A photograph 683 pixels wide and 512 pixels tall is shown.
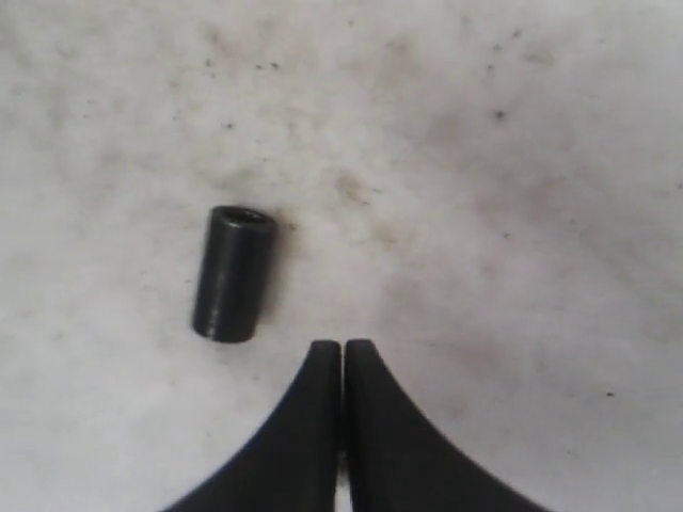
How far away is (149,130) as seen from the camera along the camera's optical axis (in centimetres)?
14.1

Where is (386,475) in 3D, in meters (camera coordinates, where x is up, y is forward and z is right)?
(-0.031, 0.067, 0.006)

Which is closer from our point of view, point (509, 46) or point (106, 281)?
point (509, 46)

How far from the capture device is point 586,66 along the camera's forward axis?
0.430ft

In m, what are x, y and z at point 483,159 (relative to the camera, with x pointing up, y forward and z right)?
(0.019, 0.138, 0.038)

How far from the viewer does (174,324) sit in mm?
157

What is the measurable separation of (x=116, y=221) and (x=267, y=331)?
0.05 meters

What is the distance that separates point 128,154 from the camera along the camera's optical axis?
14.3 centimetres

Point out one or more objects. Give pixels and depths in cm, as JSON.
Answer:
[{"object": "black sleeve", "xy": [236, 273], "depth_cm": 13.7}]

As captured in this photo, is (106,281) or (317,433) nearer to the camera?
(317,433)

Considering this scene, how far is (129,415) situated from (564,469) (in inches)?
5.33

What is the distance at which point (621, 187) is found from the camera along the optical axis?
0.454 ft

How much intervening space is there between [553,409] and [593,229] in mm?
55

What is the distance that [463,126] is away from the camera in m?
0.14

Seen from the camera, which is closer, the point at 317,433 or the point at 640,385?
the point at 317,433

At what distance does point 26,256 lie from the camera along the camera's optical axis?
153mm

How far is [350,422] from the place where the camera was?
3.84 inches
